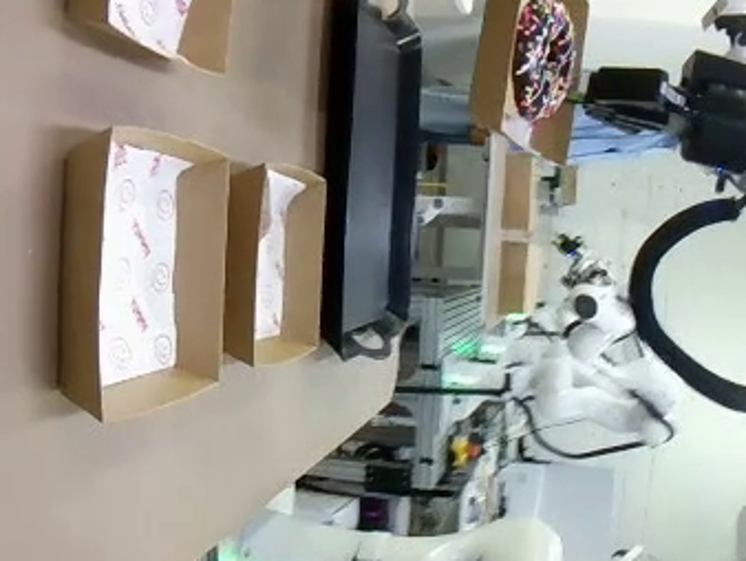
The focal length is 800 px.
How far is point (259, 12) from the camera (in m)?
0.549
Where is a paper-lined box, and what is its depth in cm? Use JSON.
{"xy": [146, 193], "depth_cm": 43.8}
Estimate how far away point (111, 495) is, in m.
0.429
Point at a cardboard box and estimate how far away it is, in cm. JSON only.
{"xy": [201, 188], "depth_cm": 47.4}
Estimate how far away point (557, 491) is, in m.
2.352
